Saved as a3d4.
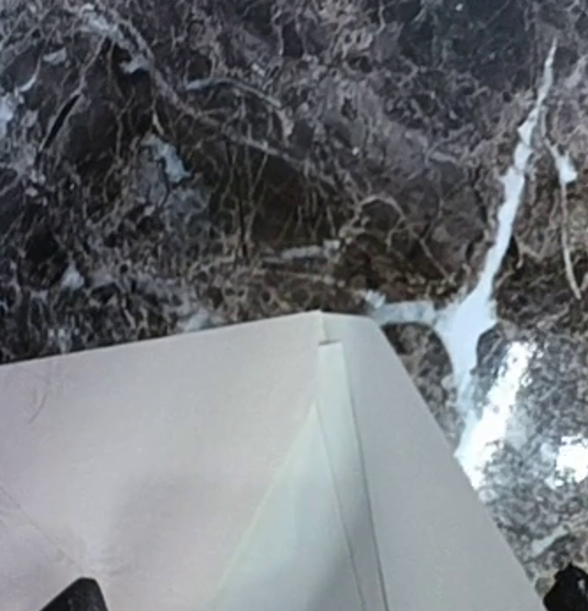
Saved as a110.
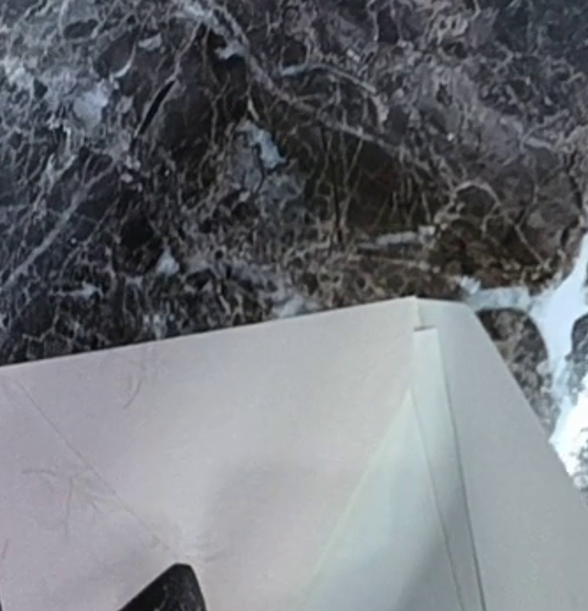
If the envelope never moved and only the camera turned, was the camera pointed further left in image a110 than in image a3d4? yes
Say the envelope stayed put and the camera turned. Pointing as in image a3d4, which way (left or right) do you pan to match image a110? left
